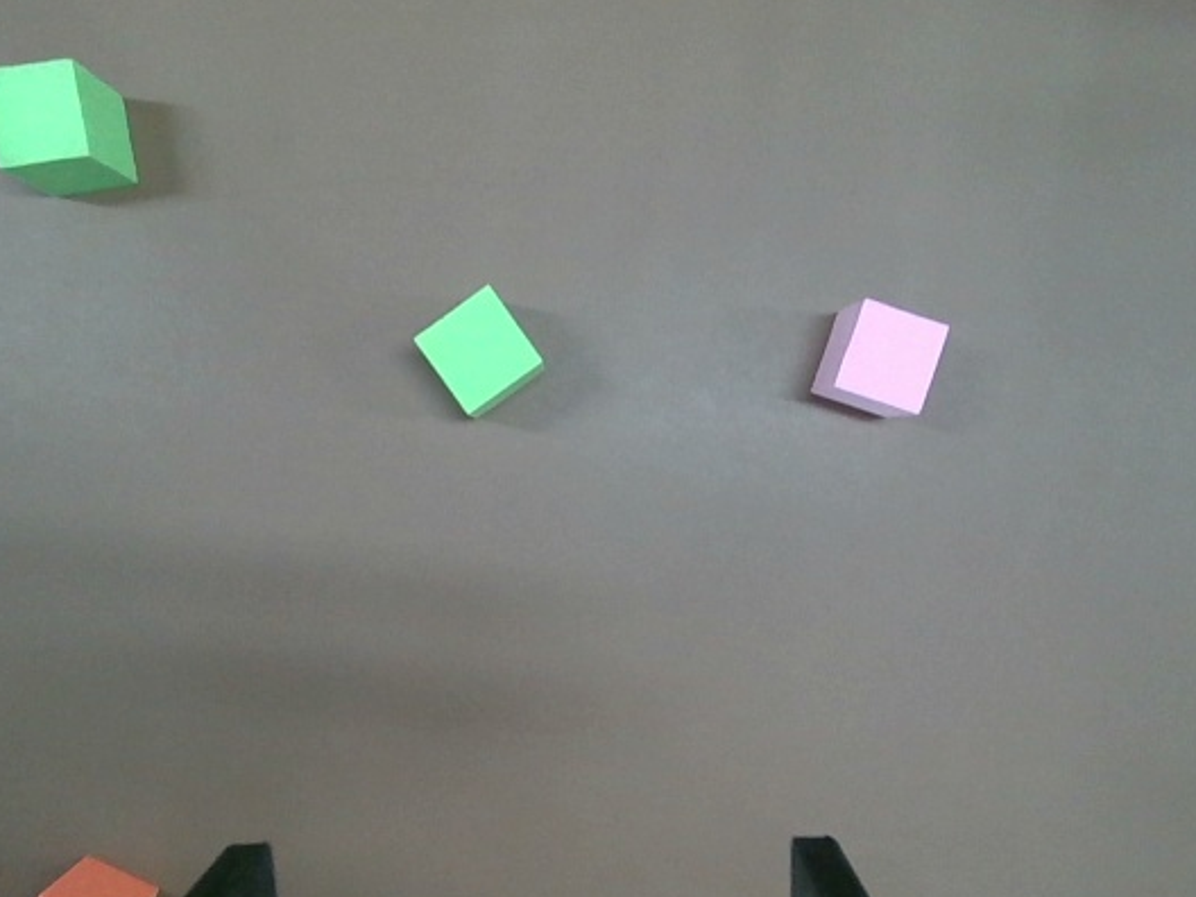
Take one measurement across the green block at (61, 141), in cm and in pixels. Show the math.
Physical size ≈ 8.2 cm
Edges: (46, 63), (71, 194)
Apparent size = √((71 − 46)² + (194 − 63)²) = 133 px
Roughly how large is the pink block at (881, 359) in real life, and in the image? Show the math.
Physical size ≈ 7.1 cm
Edges: (829, 342), (932, 376)
Apparent size = √((932 − 829)² + (376 − 342)²) = 108 px
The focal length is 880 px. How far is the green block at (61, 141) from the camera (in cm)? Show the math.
Depth = focal length × physical size ÷ apparent size = 880 × 8.2 ÷ 133 = 54.3 cm
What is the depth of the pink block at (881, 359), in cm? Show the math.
Depth = focal length × physical size ÷ apparent size = 880 × 7.1 ÷ 108 = 57.9 cm
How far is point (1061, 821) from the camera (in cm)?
65.1
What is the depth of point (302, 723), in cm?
64.2
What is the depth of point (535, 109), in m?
0.610
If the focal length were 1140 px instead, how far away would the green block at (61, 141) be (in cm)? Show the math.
Depth = focal length × physical size ÷ apparent size = 1140 × 8.2 ÷ 133 = 70.3 cm
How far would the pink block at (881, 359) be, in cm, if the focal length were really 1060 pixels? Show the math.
Depth = focal length × physical size ÷ apparent size = 1060 × 7.1 ÷ 108 = 69.7 cm
